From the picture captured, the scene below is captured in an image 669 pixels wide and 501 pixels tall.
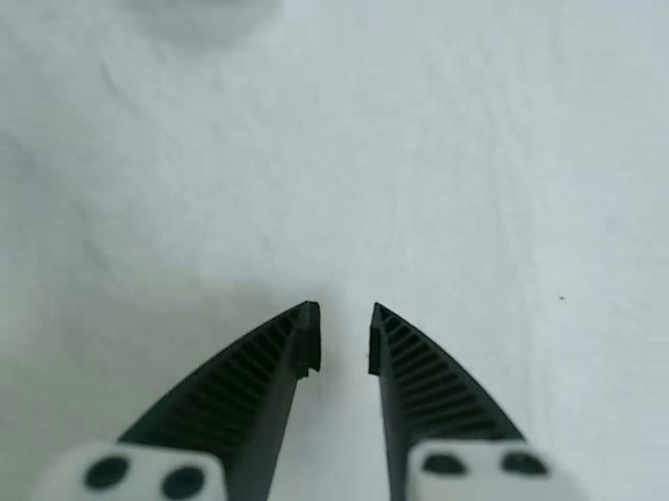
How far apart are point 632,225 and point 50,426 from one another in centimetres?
18.3

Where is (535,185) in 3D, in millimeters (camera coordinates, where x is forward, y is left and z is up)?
(149, -61, 21)

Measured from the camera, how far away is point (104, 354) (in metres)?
0.14

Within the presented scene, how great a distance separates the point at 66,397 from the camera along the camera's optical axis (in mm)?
134

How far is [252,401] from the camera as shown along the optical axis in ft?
0.31

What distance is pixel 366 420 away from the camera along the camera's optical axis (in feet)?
0.45

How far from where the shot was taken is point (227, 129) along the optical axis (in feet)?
0.48

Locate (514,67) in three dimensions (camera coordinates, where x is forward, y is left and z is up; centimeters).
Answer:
(15.4, -5.6, 6.0)

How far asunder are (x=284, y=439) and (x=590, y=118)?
138 millimetres

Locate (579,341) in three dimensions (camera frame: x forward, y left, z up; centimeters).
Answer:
(14.3, -7.1, -2.8)

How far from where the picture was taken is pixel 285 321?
12.0 cm

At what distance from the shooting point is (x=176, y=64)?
0.15 m

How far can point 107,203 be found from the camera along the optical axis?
142 mm

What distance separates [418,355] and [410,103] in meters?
0.08

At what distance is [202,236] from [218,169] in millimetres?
21

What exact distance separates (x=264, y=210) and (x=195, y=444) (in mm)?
77

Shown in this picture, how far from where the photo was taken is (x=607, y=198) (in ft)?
0.49

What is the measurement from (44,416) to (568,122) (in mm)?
181
